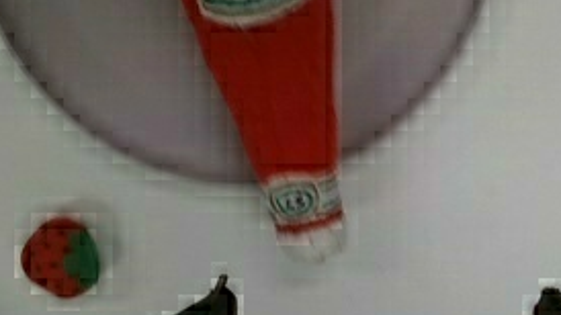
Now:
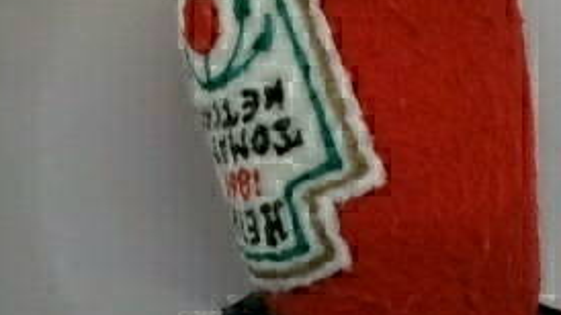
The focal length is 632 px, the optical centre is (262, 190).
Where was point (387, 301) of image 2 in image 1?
out of view
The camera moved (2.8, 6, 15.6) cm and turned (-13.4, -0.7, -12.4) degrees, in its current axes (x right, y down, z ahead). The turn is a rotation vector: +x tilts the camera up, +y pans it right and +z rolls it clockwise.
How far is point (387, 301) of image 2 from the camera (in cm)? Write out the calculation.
In image 1: out of view, so can't triangulate
Estimated depth ≈ 12.1 cm
